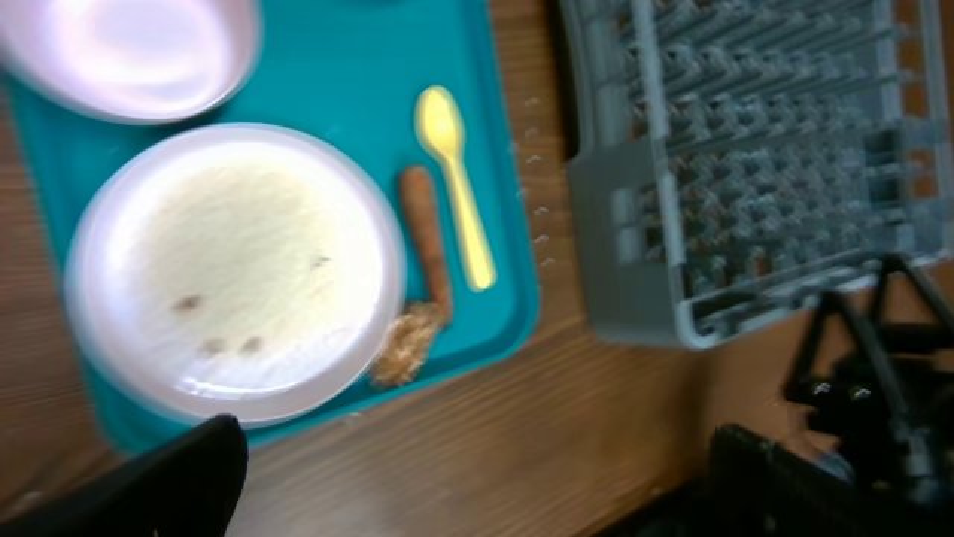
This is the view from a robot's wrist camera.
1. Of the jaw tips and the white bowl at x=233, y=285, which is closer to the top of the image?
The white bowl at x=233, y=285.
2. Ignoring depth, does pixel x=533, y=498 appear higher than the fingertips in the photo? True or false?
False.
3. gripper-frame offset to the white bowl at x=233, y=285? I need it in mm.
157 left / 73 down / 203 forward
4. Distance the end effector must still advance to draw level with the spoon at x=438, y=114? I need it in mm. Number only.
312
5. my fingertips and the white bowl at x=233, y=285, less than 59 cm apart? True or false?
True.
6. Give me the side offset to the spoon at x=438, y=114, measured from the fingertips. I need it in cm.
3.0 left
